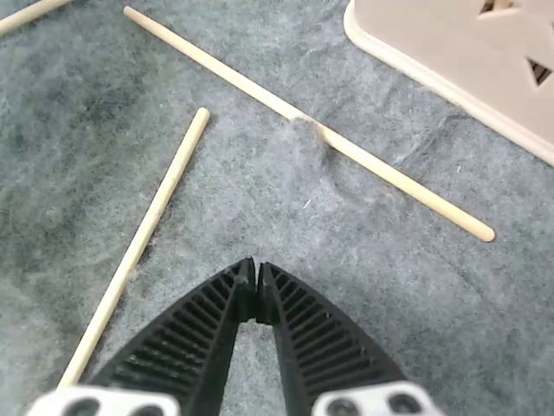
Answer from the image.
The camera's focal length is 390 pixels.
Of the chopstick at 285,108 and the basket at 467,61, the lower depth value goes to the basket.
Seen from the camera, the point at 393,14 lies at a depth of 6.1 inches.
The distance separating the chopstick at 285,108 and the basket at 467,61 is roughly 2.9 inches.
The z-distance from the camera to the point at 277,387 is 5.6 inches.
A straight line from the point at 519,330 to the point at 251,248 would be 4.1 inches long.
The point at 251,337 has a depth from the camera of 5.8 inches.
